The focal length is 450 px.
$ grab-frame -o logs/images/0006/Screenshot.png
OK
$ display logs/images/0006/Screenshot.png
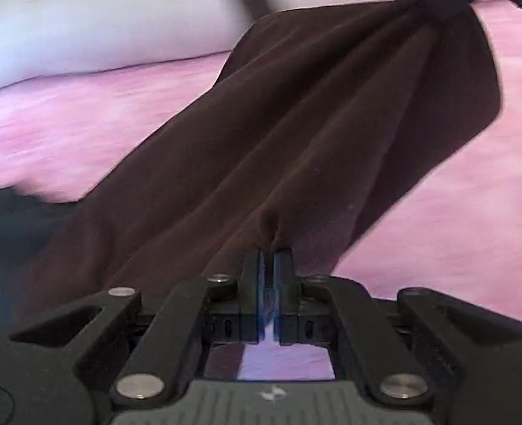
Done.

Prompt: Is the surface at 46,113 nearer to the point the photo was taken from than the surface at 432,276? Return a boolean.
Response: false

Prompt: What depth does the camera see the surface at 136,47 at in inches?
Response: around 28.3 inches

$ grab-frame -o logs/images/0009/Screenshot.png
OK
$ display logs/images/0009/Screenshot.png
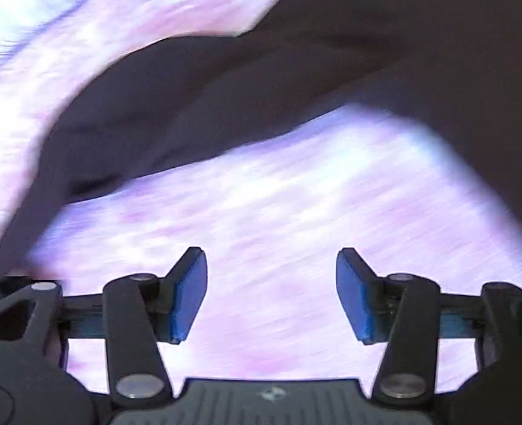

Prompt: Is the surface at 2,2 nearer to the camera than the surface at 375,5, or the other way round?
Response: the surface at 375,5

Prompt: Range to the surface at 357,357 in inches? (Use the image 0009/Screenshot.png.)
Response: around 10.7 inches

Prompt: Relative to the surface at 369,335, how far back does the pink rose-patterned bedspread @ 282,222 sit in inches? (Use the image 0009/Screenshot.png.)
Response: around 8.6 inches

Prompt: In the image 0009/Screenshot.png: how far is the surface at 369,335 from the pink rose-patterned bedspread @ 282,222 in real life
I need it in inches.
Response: around 8.6 inches

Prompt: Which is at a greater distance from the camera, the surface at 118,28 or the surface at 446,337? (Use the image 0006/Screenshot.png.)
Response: the surface at 118,28

